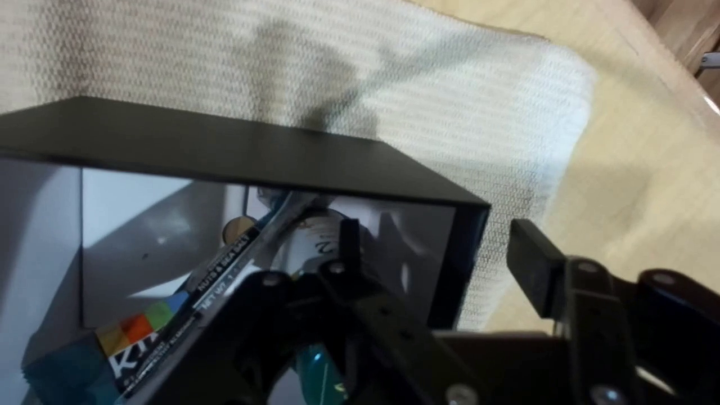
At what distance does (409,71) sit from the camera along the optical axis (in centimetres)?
22.0

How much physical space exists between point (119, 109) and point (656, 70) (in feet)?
1.007

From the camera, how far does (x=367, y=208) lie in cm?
23.4

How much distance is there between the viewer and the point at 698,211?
1.031ft

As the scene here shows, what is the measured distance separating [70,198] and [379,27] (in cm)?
17.3

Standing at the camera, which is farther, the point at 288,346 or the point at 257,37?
the point at 257,37

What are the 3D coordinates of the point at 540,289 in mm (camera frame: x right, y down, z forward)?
(59, 29, 138)

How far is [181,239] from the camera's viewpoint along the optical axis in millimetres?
225

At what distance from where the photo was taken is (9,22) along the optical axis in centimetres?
17.7

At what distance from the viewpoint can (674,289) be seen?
0.111 m

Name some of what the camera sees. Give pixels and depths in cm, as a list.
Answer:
- bottle (306, 242): 19.3 cm
- snack bar wrapper (196, 304): 16.7 cm

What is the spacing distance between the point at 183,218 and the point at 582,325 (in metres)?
0.196

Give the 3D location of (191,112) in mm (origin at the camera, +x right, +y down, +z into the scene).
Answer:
(-82, -44, 197)

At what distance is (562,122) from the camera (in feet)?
0.823

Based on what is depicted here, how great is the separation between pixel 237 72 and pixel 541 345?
0.178 metres

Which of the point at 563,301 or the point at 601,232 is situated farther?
the point at 601,232

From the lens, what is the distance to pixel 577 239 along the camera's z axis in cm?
29.7

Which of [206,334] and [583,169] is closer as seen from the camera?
[206,334]
